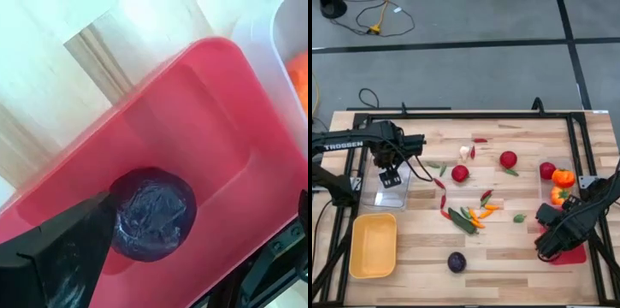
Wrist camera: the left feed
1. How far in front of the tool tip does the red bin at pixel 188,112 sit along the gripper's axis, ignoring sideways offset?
10.9 centimeters
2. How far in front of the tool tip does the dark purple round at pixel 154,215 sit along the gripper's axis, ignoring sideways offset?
4.8 centimeters
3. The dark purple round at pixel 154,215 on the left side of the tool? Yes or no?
yes
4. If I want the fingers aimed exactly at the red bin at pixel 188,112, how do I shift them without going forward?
left by 0.6 centimeters, then up by 1.3 centimeters
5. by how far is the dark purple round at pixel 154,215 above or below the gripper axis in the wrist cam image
down by 3.7 centimeters
